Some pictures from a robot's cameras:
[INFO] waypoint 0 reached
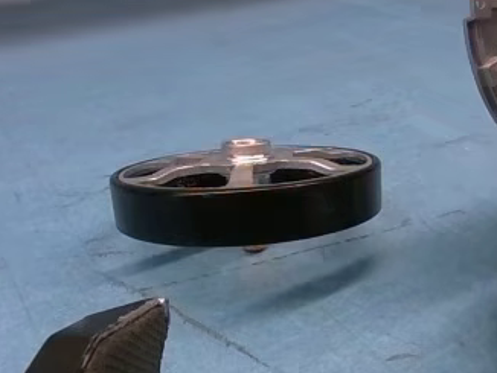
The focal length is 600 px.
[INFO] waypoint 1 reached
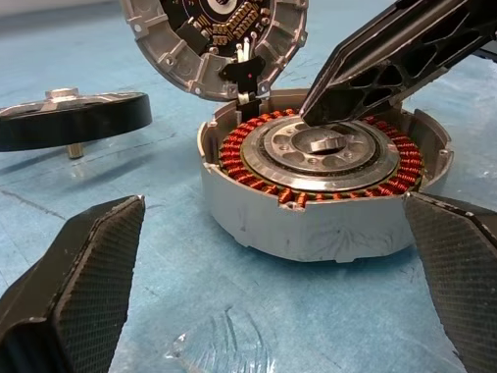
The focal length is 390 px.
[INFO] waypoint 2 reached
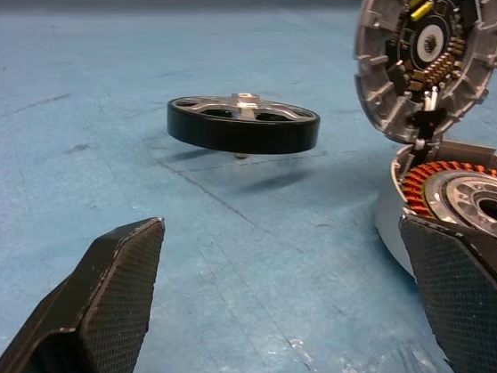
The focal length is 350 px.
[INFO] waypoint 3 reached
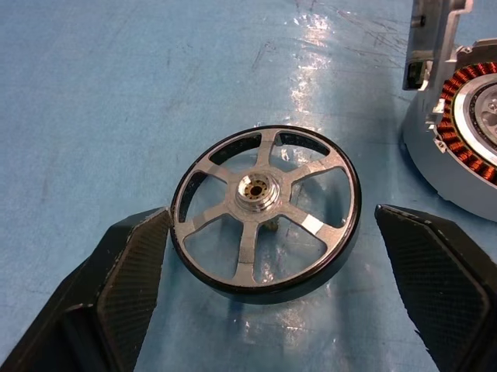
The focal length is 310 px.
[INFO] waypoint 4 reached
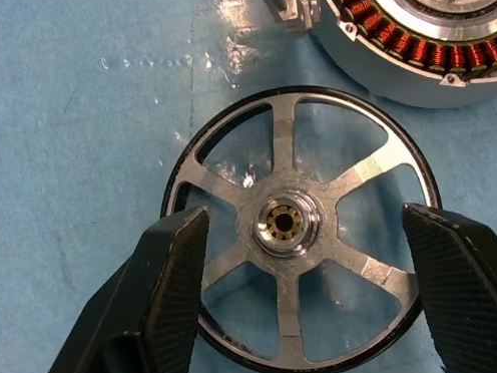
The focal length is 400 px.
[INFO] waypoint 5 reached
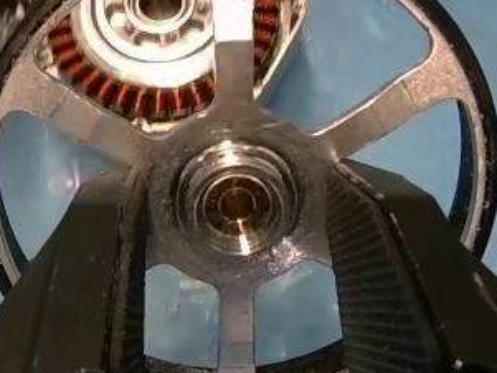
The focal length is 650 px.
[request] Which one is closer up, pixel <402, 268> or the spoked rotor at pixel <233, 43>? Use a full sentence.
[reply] Weighing pixel <402, 268> against the spoked rotor at pixel <233, 43> for camera distance, the nearer is pixel <402, 268>.
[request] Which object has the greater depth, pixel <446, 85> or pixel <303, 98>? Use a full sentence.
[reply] In this photo, of pixel <446, 85> and pixel <303, 98>, the more distant one is pixel <303, 98>.
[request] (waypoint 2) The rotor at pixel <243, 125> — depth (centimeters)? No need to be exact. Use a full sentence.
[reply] Looking through the camera, the rotor at pixel <243, 125> is about 17 cm away.
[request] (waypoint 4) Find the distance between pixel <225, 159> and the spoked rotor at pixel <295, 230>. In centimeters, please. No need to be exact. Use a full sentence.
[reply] The actual distance between pixel <225, 159> and the spoked rotor at pixel <295, 230> is close to 4 cm.
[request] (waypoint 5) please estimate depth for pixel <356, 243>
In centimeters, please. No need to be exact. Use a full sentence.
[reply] The camera sees pixel <356, 243> at a depth of 9 cm.
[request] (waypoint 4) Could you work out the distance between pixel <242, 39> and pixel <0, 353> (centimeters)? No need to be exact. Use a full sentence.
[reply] From pixel <242, 39> to pixel <0, 353> it is 14 cm.
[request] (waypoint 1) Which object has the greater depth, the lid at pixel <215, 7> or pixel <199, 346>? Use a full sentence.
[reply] From the camera's viewpoint, the farther of the lid at pixel <215, 7> and pixel <199, 346> is the lid at pixel <215, 7>.
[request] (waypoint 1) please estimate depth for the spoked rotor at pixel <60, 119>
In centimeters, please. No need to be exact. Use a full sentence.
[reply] The distance from the camera to the spoked rotor at pixel <60, 119> is 17 cm.
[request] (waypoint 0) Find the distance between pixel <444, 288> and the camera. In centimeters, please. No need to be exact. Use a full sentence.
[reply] In camera coordinates, pixel <444, 288> has a depth of 18 cm.
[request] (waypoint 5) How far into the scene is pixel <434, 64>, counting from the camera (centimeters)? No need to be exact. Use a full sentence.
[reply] The z-distance from the camera to pixel <434, 64> is 10 cm.
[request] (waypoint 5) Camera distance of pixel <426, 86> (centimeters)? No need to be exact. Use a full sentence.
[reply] The camera is separated from pixel <426, 86> by 10 cm.
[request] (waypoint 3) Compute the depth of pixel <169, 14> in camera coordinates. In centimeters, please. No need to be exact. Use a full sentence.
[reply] The image puts pixel <169, 14> at a depth of 22 cm.
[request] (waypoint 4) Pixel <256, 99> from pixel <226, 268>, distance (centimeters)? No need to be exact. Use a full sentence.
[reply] Measured in 3D, the distance from pixel <256, 99> to pixel <226, 268> is 5 cm.
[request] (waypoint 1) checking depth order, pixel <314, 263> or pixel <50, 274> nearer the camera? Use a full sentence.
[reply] Of pixel <314, 263> and pixel <50, 274>, the one in front from the camera's view is pixel <50, 274>.
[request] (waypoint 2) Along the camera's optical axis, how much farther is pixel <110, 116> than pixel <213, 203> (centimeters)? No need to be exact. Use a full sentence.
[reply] The front-to-back separation from pixel <213, 203> back to pixel <110, 116> is 7 cm.
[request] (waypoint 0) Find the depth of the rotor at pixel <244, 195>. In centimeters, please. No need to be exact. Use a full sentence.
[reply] The rotor at pixel <244, 195> sits 17 cm from the camera.
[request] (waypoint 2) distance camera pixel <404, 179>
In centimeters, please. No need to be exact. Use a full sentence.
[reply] The range from the camera to pixel <404, 179> is 17 cm.
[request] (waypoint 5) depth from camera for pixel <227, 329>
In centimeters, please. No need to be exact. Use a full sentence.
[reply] The range from the camera to pixel <227, 329> is 11 cm.
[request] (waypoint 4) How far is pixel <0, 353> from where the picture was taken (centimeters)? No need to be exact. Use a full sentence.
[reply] The range from the camera to pixel <0, 353> is 14 cm.
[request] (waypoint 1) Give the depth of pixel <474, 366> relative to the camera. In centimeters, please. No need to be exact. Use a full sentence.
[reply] Measured from the camera, pixel <474, 366> is 8 cm away.
